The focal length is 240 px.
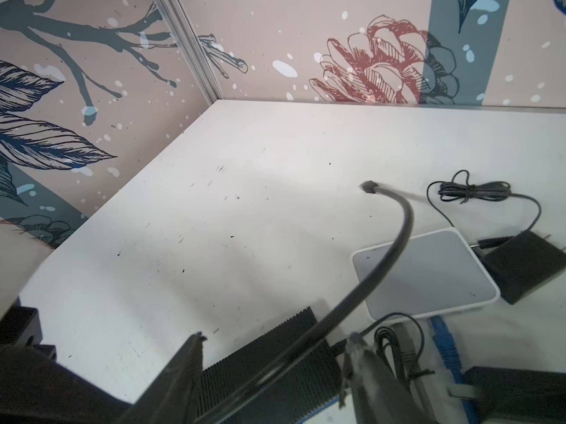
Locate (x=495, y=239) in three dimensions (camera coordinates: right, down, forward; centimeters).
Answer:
(20.0, 2.4, 23.1)

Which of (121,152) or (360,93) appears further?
(121,152)

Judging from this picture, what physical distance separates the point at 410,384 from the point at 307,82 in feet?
1.71

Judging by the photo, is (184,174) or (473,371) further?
(184,174)

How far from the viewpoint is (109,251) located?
41.3cm

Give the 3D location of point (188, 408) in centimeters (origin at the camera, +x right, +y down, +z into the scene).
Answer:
(-3.2, 6.2, 7.9)

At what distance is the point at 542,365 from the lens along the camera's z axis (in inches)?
7.13

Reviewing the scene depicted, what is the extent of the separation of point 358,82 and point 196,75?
1.516ft

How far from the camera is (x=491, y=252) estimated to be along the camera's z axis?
0.21m

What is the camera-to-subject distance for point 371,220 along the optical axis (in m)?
0.29

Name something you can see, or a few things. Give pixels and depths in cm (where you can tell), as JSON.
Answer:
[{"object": "white switch", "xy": [428, 275], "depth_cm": 21.7}, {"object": "blue cable", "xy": [446, 345]}, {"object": "black power adapter", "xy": [528, 263], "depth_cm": 19.9}, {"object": "table", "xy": [290, 212], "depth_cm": 34.0}]

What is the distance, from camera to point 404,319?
0.666 feet

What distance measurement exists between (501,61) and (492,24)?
0.05m

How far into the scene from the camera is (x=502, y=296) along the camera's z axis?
0.21 meters

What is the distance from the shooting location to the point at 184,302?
302 mm

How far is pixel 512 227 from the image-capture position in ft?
0.80

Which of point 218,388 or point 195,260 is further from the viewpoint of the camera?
point 195,260

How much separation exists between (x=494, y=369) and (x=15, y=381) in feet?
0.83
